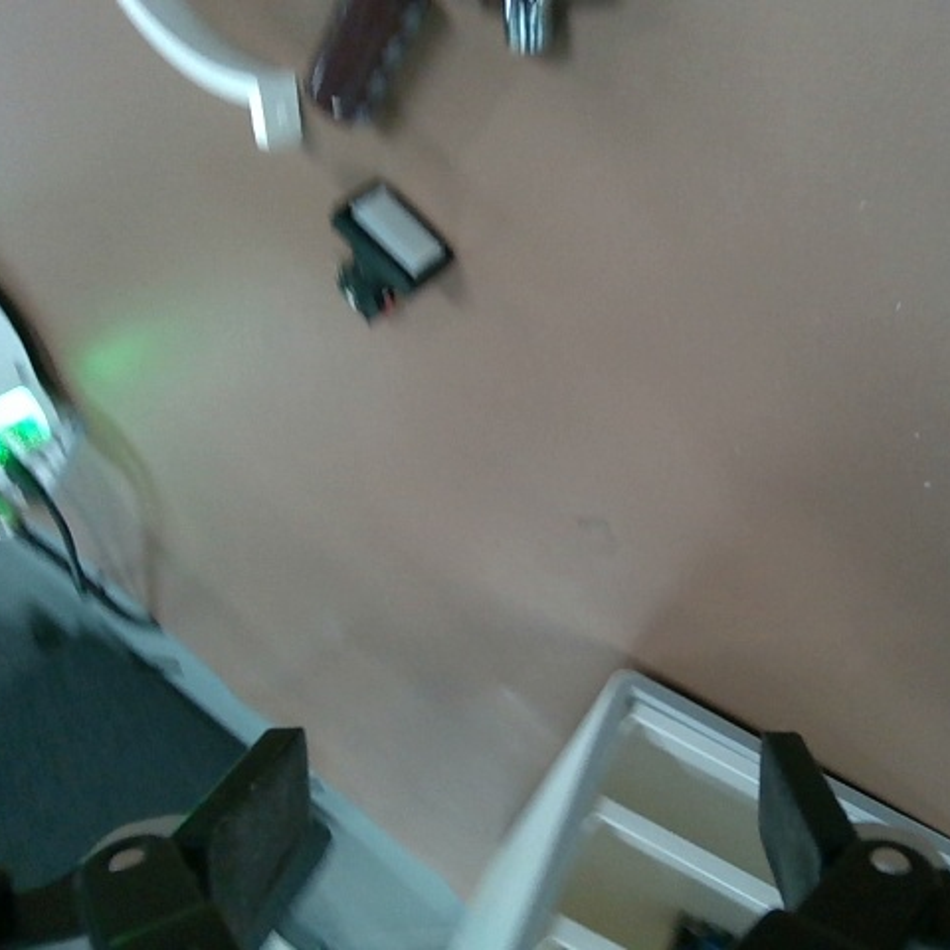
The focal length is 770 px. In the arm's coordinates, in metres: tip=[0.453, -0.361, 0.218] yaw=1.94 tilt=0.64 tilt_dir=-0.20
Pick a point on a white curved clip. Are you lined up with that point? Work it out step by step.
White curved clip: at (274, 90)
Going straight down, the gripper lands at: (747, 343)
Gap right in the picture ~ -0.216 m
Gap up in the picture ~ 0.095 m
Picture right, in the arm's axes = (cos(yaw), sin(yaw)) = (cos(1.94), sin(1.94)) = (-0.361, 0.933)
Picture up, in the arm's axes = (-sin(yaw), cos(yaw)) = (-0.933, -0.361)
Move = gap right * picture right + gap up * picture up = -0.216 * (-0.361, 0.933) + 0.095 * (-0.933, -0.361) = (-0.011, -0.236) m
New position = tip + move = (0.453, -0.361) + (-0.011, -0.236) = (0.442, -0.597) m
Length of the move = sqrt((-0.011)**2 + (-0.236)**2) = 0.236 m
Lined up (within 0.02 m)? 0.236 >= 0.02, so no
